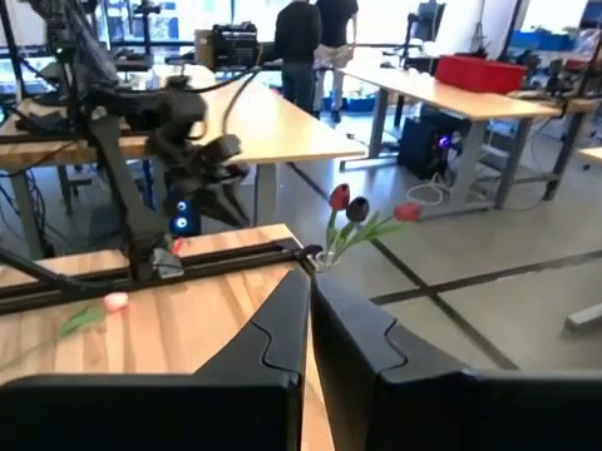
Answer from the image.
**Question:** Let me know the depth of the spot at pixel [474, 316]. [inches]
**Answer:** 84.2 in

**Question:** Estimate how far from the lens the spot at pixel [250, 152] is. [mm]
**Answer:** 1756 mm

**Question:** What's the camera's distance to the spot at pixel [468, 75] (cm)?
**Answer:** 303.3 cm

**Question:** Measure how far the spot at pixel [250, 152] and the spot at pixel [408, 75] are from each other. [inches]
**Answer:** 94.1 in

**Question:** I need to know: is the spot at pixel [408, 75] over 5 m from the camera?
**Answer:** no

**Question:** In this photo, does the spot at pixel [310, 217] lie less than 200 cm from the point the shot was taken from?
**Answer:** no

